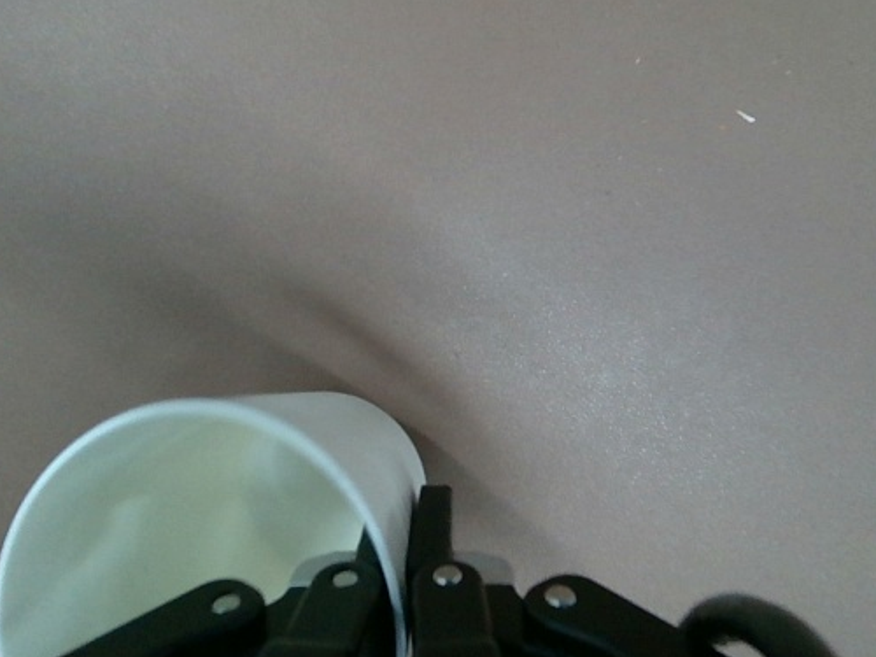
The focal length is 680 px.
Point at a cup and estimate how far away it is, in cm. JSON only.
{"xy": [184, 493], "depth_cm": 17.8}
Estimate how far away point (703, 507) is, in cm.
20.7
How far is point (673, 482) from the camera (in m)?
0.21
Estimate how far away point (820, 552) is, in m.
0.21
